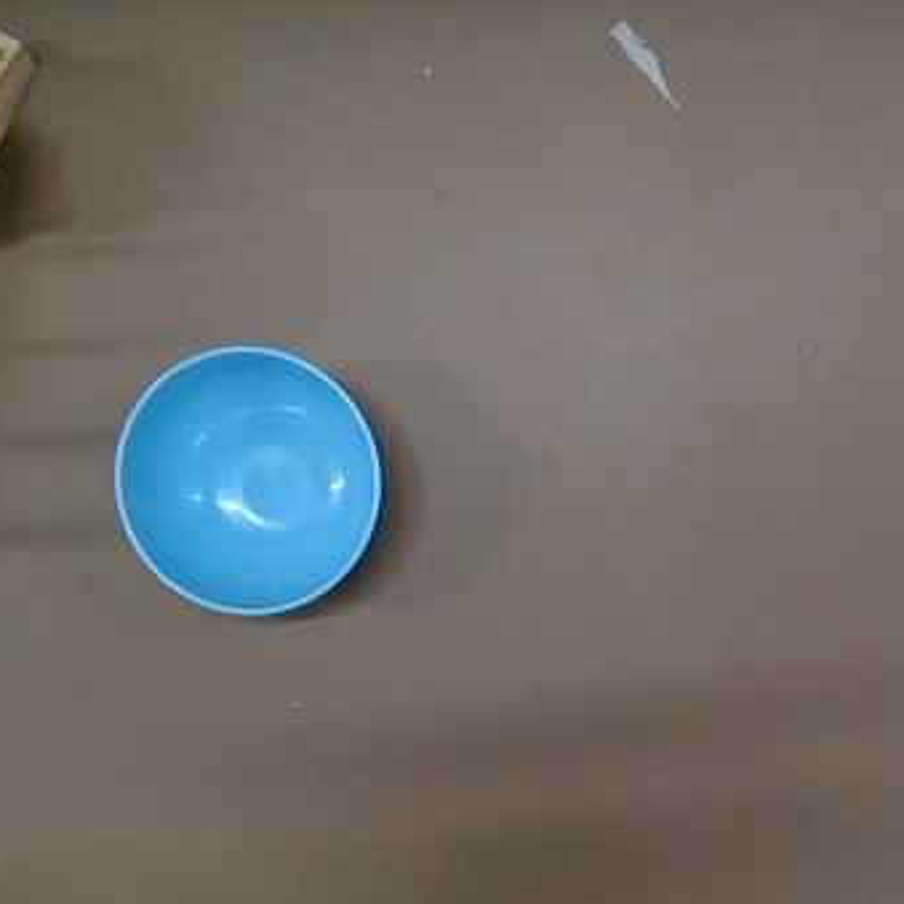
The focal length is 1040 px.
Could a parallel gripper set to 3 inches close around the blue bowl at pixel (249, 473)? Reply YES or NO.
NO

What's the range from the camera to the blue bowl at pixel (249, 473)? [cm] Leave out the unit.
55.3

